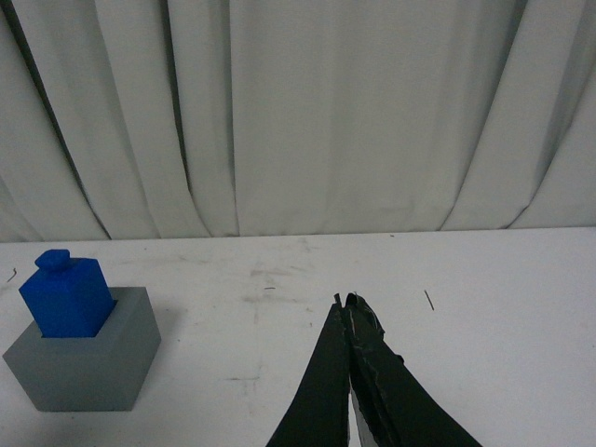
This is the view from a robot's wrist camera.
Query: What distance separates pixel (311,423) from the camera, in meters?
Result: Roughly 0.062 meters.
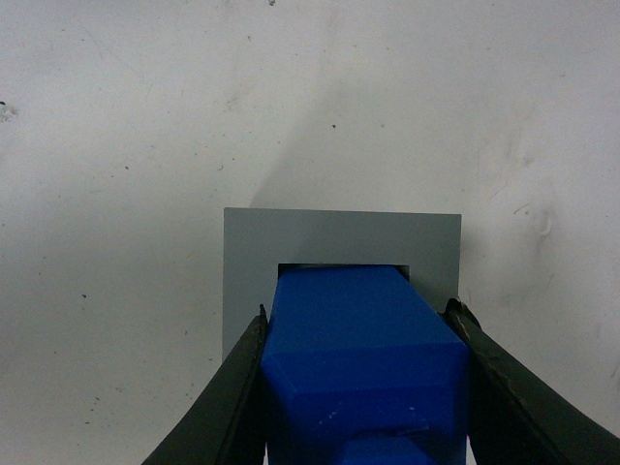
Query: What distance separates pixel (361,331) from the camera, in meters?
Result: Roughly 0.087 meters.
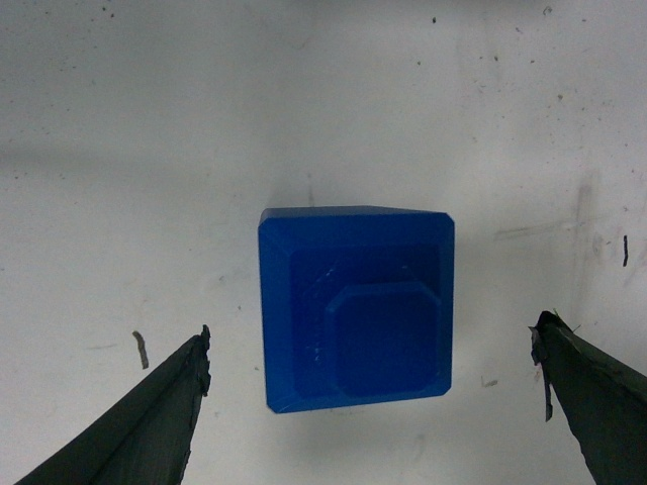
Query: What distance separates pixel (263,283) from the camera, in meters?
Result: Roughly 0.093 meters.
